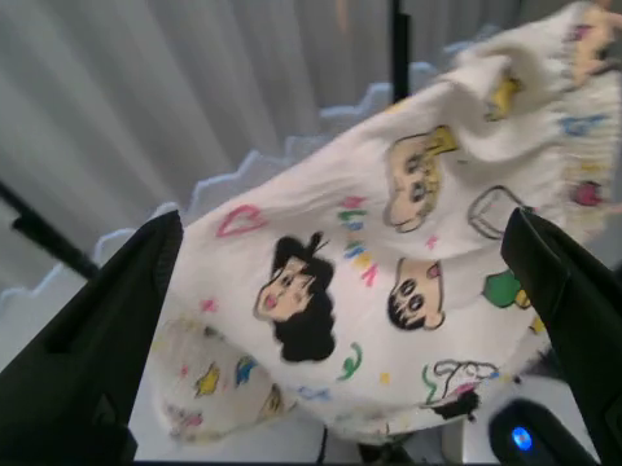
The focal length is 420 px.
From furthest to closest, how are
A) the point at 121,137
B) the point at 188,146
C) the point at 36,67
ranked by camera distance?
1. the point at 188,146
2. the point at 121,137
3. the point at 36,67

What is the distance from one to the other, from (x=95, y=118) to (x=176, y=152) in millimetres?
292

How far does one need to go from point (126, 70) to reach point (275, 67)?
0.47 metres

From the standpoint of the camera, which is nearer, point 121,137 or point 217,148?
point 121,137

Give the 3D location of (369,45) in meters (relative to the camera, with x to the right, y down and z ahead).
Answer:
(0.222, -0.700, 1.576)

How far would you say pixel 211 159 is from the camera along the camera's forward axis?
155.2 centimetres

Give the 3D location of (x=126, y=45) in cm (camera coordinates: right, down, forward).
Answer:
(-50.0, -50.8, 113.9)

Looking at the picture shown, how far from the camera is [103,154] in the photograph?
1318 mm

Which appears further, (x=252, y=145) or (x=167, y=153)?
(x=252, y=145)

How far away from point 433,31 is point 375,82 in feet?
0.94

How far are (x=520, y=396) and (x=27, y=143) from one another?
4.362ft

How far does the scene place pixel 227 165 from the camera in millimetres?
1584

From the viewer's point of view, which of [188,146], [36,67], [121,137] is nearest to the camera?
[36,67]

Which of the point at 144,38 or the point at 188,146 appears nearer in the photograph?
the point at 144,38

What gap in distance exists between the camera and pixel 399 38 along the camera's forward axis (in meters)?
0.74

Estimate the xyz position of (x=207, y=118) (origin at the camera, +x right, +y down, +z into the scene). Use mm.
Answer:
(-341, -380, 1401)

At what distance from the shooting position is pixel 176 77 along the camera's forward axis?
1.25 metres

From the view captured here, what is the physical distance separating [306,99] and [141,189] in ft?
2.20

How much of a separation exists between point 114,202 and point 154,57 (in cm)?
52.7

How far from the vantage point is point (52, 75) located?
1.09 metres

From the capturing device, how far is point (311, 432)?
107.3cm

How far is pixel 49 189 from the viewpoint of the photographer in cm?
131.7

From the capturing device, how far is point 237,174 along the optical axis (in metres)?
1.63
